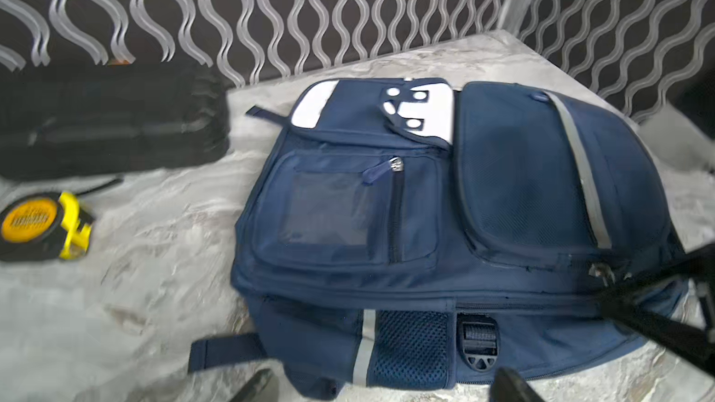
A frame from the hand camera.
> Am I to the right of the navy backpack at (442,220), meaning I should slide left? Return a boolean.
false
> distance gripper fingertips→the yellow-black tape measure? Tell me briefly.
I estimate 0.397 m.
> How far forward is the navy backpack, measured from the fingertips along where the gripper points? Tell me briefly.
0.185 m from the fingertips.
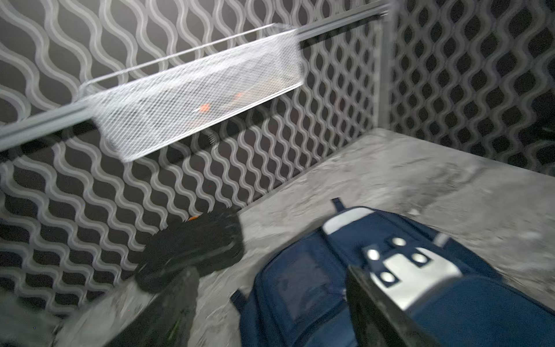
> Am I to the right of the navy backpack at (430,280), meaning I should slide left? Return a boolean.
false
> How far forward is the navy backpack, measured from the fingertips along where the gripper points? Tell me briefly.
0.107 m from the fingertips.
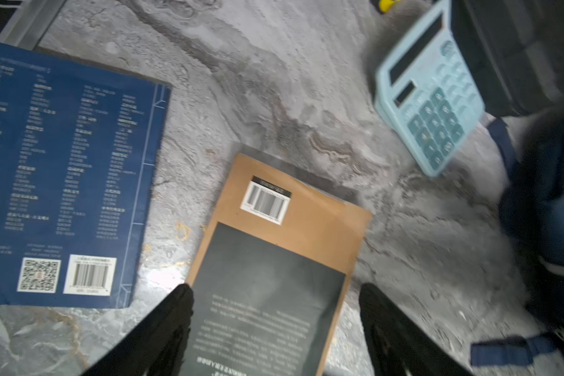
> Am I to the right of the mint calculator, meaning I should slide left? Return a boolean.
false
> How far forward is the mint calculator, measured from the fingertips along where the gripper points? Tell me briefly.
0.183 m from the fingertips.
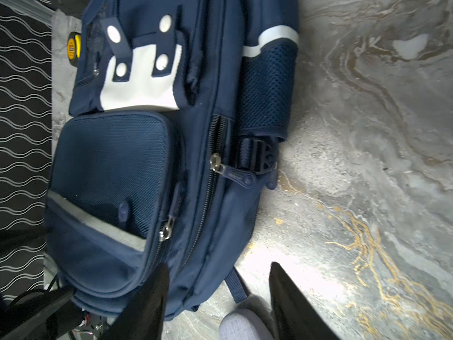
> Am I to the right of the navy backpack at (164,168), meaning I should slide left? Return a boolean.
true
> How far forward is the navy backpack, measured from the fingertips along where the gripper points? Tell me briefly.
0.083 m from the fingertips.
